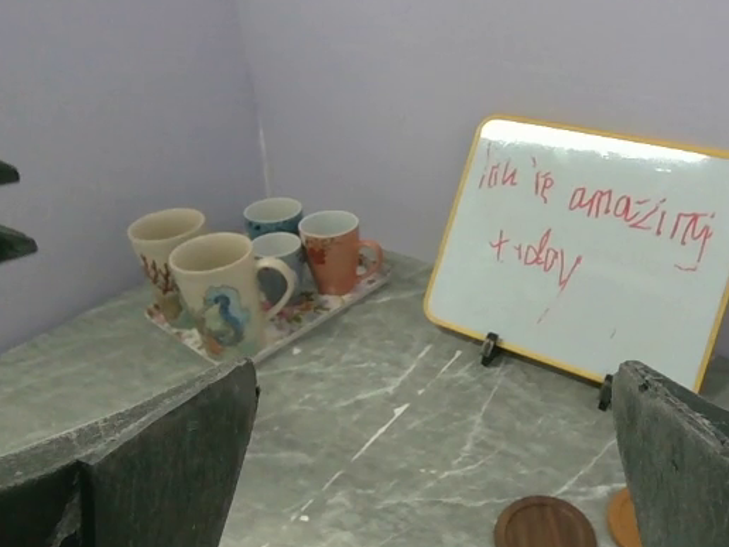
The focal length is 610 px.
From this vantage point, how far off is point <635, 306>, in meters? 0.646 m
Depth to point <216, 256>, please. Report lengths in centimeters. 78.5 cm
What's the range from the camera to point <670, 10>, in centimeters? 60.0 cm
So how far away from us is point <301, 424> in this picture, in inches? 27.0 in
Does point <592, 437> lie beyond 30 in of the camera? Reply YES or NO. NO
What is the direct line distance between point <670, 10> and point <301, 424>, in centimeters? 58.9 cm
